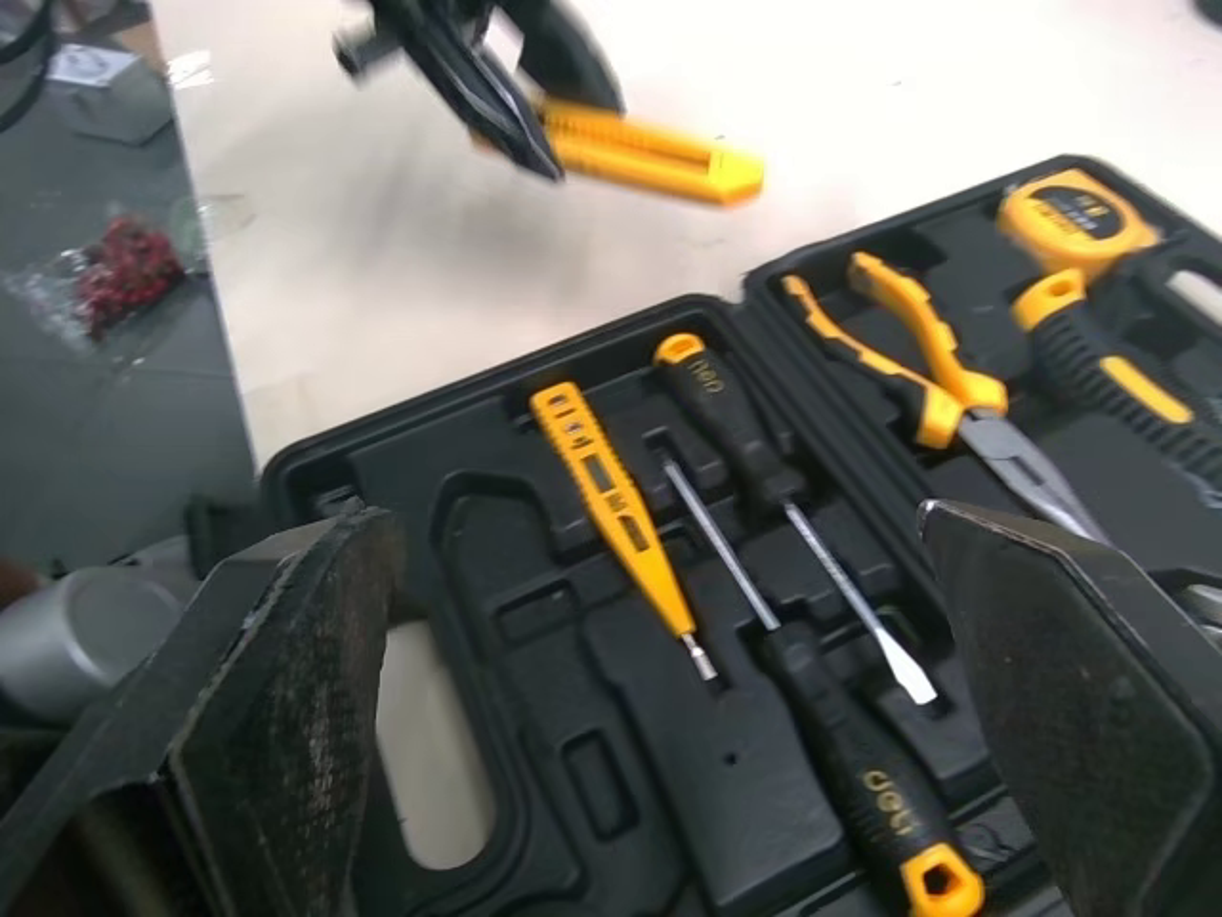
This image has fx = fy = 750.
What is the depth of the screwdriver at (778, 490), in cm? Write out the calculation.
True size: about 15.8 cm
Edge pixels: (670, 336), (926, 702)
Size in pixels = sqrt((926 - 670)^2 + (702 - 336)^2) = 447 px
Distance = focal length * true size / size in pixels = 750 * 15.8 / 447 = 26.5 cm
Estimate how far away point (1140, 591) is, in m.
0.066
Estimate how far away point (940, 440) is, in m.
0.263
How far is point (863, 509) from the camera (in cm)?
24.9
